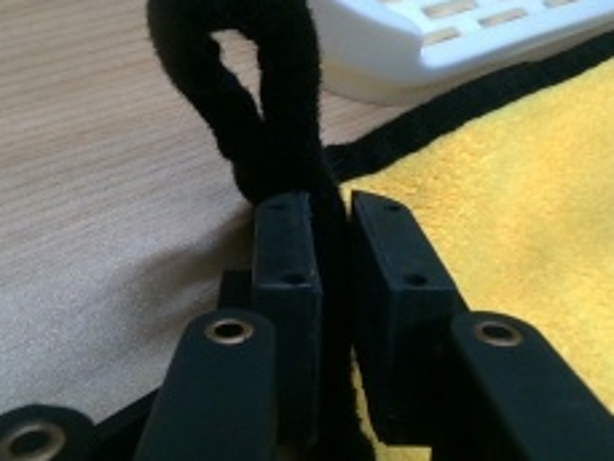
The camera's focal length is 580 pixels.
(1) how far away is point 365,325 from point 79,237
In centimetres, please. Format: JSON
Solution: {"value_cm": 6.0}
(2) How far is point 154,121 from point 124,221? In centimetres, please. Format: JSON
Solution: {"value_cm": 2.8}
(3) Compute the norm of the vector from point 89,298 to point 79,60. In centimetres, please. Format: JSON
Solution: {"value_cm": 6.2}
(4) Compute the depth of point 154,121 in camera coordinates. In centimetres, please. Format: JSON
Solution: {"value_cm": 13.1}
(5) Out of point 79,60 and point 79,237, which one is the farther away? Format: JSON
Solution: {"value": "point 79,60"}
